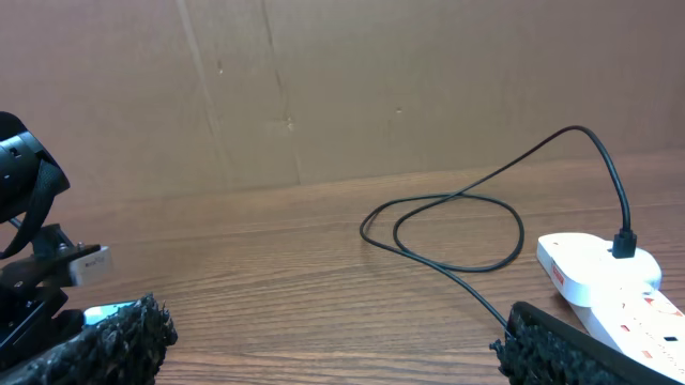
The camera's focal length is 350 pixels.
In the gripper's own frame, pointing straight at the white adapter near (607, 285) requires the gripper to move down.
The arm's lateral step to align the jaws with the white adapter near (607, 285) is 20.7 cm right.
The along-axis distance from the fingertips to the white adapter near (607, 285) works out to 14.2 cm.
